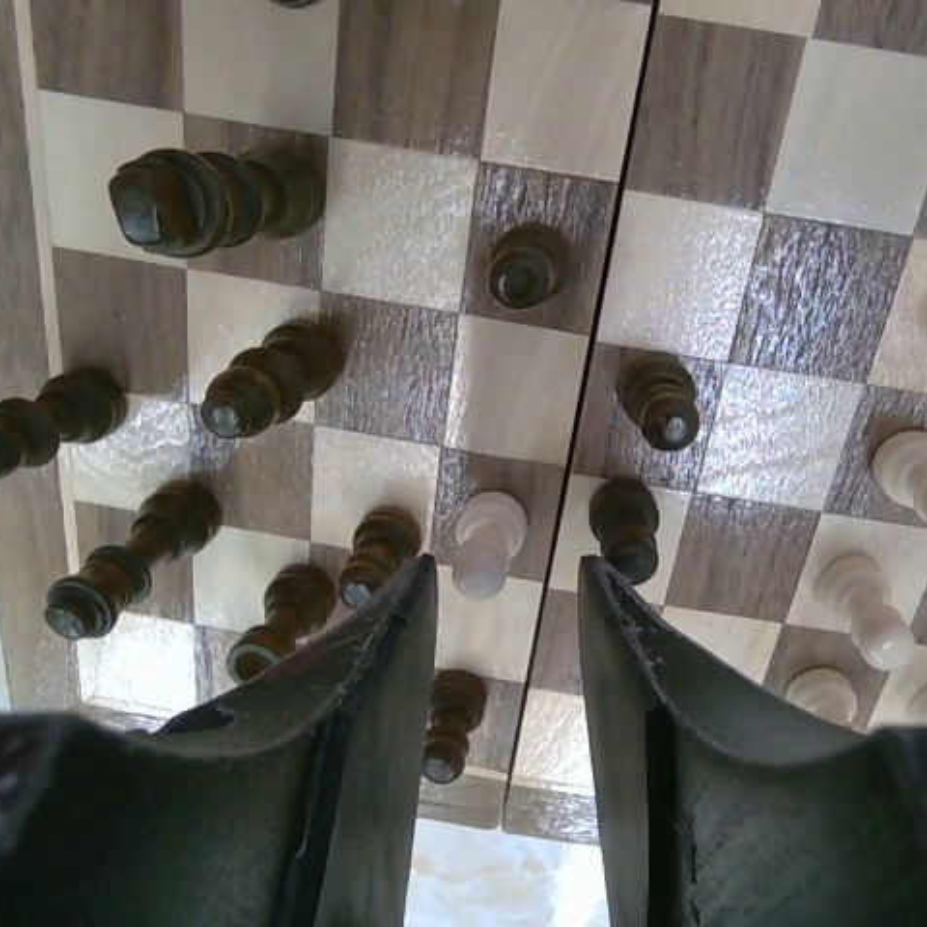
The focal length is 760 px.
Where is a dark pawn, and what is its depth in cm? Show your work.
Pixel: (78, 406)
Endpoints: (15, 399), (44, 464)
Size in pixels = √((44 - 15)² + (464 - 399)²) = 71 px
Physical size ≈ 1.4 cm
Distance from the camera = focal length · physical size / size in pixels = 760 · 1.4 / 71 = 15.0 cm
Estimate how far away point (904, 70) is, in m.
0.137
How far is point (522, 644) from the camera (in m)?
0.192
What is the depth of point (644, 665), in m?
0.091
